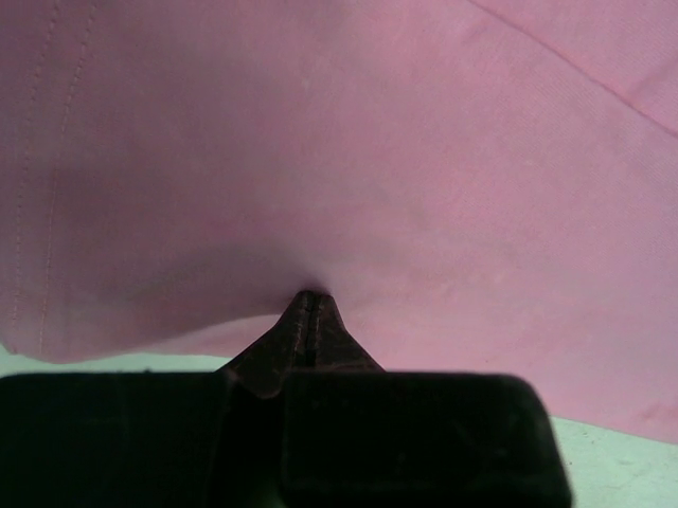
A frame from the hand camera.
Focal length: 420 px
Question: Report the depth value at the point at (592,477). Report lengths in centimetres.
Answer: 26.1

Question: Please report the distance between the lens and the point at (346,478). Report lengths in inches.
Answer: 1.2

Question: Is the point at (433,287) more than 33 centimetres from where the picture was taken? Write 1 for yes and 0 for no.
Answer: 0

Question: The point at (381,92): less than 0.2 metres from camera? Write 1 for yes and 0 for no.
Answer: 1

